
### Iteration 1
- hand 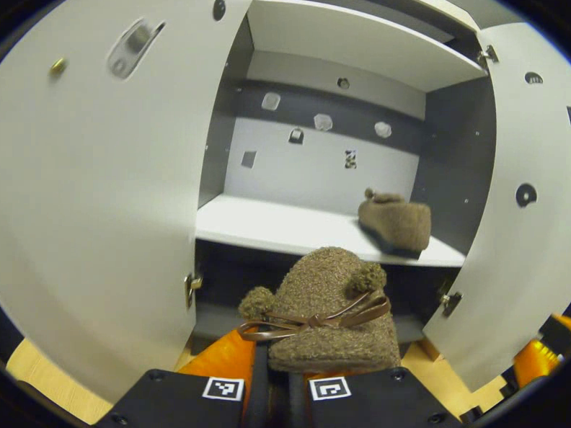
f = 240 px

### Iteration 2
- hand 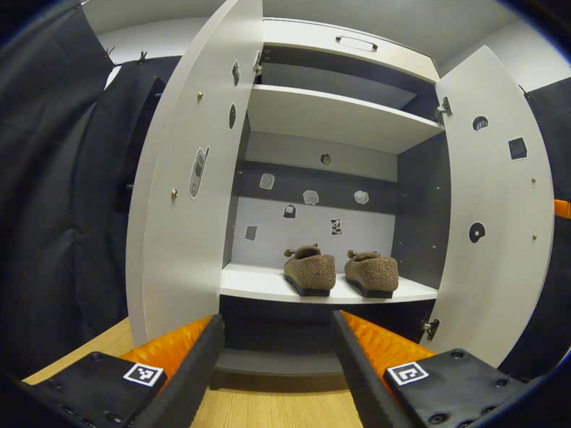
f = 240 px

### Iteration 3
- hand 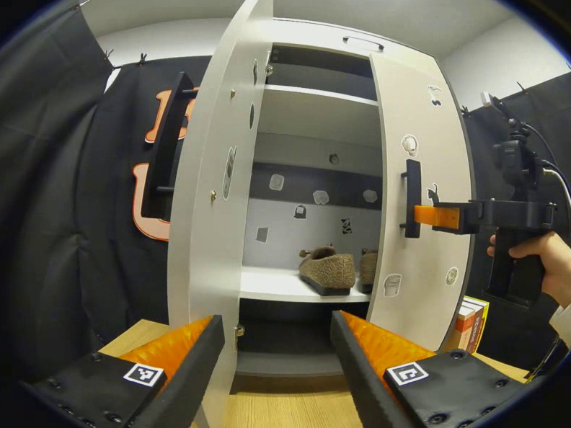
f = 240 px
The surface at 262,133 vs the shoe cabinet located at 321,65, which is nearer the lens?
That's the shoe cabinet located at 321,65.
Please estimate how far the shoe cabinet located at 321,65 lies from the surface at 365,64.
Just about 0.122 m.
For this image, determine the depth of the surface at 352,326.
Maybe 0.123 m.
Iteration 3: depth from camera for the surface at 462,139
It's 0.417 m away.
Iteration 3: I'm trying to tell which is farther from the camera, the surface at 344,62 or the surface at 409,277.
The surface at 344,62, I'd say.
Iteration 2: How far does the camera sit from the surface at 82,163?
The depth is 0.667 m.
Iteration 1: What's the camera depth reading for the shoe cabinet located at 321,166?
Estimated at 0.580 m.
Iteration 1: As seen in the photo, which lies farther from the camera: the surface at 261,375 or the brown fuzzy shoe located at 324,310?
My answer is the brown fuzzy shoe located at 324,310.
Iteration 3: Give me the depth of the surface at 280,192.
0.685 m, roughly.
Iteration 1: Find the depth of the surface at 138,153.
Somewhere near 0.138 m.
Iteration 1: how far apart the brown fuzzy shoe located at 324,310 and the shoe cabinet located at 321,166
roughly 0.518 m
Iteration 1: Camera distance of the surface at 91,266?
Maybe 0.101 m.
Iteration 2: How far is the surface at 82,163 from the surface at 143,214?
Approximately 0.965 m.
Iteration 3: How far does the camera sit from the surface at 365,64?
It's roughly 0.461 m from the lens.
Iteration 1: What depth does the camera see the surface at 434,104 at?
Maybe 0.481 m.
